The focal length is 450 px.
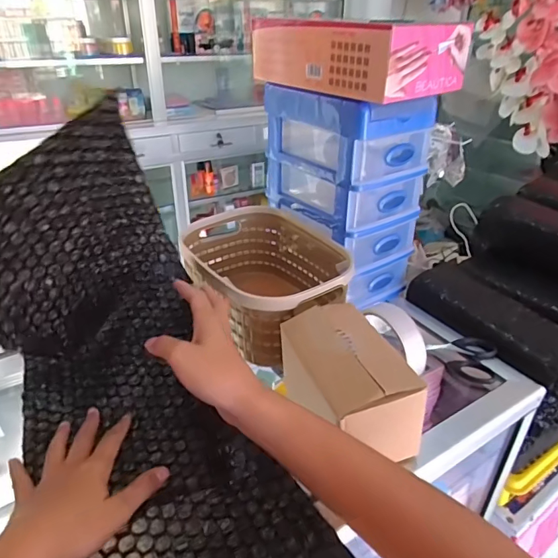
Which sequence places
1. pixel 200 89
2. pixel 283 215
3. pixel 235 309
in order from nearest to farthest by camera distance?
1. pixel 235 309
2. pixel 283 215
3. pixel 200 89

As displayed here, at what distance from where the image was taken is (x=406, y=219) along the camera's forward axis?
585 millimetres

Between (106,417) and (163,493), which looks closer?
(163,493)

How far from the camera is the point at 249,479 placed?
363 millimetres

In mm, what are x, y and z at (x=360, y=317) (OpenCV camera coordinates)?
(81, 38, 446)

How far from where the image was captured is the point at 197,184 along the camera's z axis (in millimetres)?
1919

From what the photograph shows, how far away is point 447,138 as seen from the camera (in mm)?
725

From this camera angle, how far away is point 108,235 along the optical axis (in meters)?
0.454

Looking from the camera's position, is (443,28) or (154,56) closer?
(443,28)

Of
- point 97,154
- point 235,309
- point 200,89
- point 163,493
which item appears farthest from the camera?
point 200,89

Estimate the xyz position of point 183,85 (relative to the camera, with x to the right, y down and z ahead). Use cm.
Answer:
(-44.5, -89.8, 208.0)

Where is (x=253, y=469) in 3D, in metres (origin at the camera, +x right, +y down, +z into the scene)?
(-0.021, 0.153, 0.364)

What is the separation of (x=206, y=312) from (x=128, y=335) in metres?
0.150

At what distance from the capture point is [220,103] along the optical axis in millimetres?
2165

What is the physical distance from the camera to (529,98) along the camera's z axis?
1.014 metres

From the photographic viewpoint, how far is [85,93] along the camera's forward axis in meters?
1.789

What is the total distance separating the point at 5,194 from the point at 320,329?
28.4 cm

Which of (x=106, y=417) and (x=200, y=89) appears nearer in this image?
(x=106, y=417)

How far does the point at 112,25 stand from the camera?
2030 millimetres

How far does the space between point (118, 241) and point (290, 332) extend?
0.204m

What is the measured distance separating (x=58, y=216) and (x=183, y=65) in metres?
1.858

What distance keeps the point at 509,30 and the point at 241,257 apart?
87.0 centimetres

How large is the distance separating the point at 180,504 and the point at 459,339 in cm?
37.0
